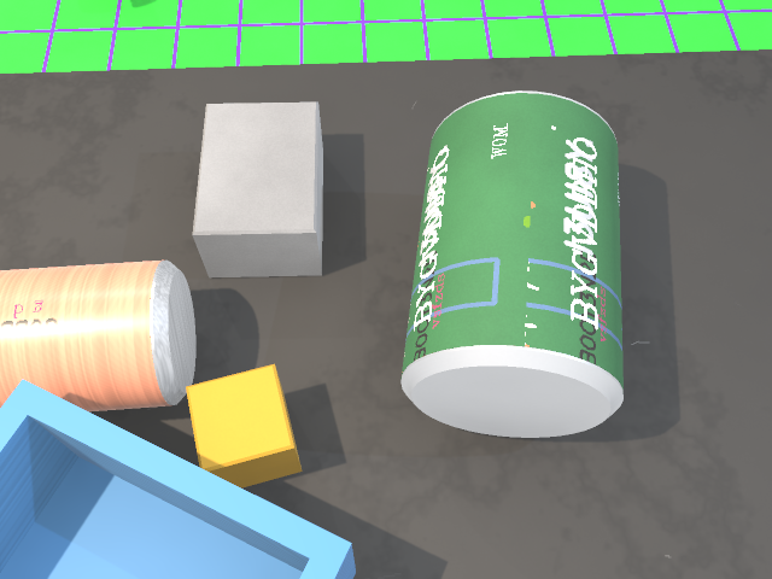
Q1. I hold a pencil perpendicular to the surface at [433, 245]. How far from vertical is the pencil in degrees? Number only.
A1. 59

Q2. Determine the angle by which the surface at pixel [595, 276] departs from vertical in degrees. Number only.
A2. 55

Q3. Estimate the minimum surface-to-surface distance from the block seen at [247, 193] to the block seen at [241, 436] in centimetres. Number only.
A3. 5

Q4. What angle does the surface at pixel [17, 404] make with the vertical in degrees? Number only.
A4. 90

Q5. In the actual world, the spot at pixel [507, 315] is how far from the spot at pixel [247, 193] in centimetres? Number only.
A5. 12

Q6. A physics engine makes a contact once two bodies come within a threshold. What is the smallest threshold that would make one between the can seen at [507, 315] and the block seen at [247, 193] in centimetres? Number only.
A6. 4

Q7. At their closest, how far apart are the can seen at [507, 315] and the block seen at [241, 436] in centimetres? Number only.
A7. 4

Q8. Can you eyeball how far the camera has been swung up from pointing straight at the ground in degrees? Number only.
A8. 28

